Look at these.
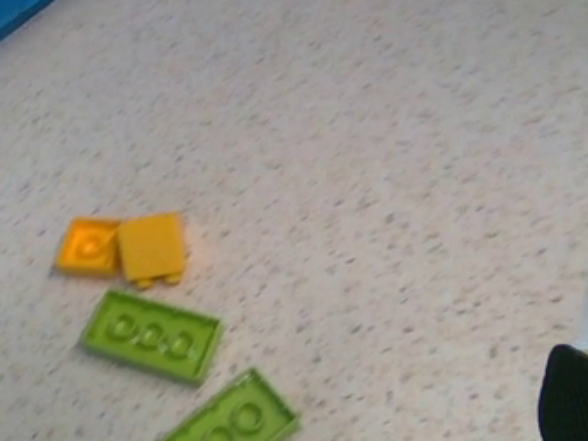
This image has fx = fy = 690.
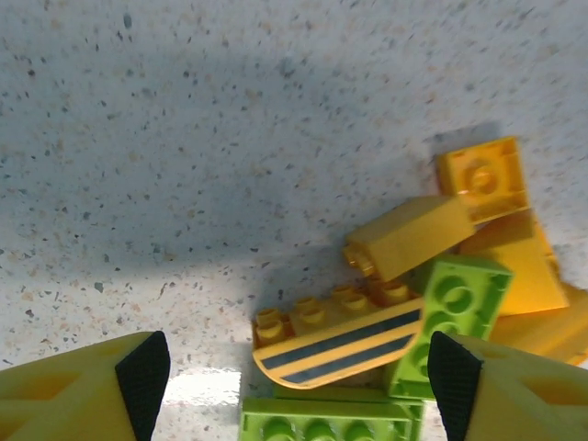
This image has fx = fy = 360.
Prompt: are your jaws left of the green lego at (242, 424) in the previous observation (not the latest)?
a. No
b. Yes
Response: b

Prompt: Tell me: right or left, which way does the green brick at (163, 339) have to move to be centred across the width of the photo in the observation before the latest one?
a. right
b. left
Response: a

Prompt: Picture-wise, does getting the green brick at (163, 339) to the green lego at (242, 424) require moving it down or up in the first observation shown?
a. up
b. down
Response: b

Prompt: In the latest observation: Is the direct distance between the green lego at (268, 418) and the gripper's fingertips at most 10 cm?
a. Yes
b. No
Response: a

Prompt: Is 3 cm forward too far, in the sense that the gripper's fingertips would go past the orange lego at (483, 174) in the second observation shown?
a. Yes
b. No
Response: b

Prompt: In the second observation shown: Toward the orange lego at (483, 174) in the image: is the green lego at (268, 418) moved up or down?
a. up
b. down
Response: a

